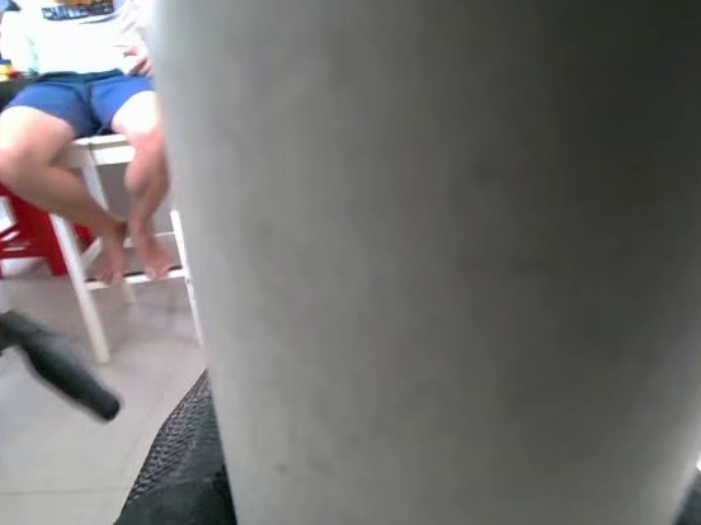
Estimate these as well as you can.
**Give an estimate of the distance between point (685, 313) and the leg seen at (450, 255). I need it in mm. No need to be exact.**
25

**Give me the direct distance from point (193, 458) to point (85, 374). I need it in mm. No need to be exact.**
241

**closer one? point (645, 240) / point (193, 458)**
point (645, 240)

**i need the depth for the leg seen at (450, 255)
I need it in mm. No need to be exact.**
49

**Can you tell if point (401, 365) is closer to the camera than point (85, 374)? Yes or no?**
yes

